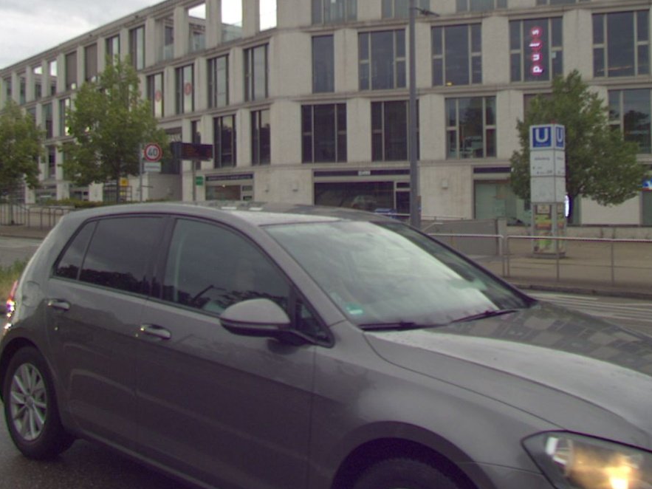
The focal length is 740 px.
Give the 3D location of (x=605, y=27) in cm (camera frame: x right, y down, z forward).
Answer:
(1459, -1098, 3796)

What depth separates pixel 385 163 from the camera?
137ft

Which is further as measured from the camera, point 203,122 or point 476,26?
point 203,122

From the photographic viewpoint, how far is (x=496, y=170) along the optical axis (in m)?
39.6

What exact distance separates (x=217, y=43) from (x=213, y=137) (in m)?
6.07

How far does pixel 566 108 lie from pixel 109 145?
17168 millimetres

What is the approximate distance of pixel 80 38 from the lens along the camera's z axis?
63.5 meters

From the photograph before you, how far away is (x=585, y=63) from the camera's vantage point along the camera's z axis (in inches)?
1500

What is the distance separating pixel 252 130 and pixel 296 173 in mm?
4993

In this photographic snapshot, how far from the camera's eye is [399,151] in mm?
41697

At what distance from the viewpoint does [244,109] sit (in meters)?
45.5

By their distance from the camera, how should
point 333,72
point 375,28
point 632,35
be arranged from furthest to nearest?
point 333,72, point 375,28, point 632,35

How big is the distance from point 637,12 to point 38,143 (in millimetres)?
30373

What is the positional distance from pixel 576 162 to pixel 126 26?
4065 cm

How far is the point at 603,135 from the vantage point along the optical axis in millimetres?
28232

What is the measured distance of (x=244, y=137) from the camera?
4568cm

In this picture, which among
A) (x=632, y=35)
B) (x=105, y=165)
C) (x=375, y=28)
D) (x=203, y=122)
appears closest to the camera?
(x=105, y=165)

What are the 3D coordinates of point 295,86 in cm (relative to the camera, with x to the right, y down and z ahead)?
(-179, -901, 4253)

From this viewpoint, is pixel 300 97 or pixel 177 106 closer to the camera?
pixel 300 97

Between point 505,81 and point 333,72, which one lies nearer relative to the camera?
point 505,81

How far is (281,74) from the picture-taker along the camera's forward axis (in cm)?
4269

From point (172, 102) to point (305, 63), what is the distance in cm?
1384

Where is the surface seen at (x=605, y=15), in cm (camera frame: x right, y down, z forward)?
(1454, -1158, 3787)
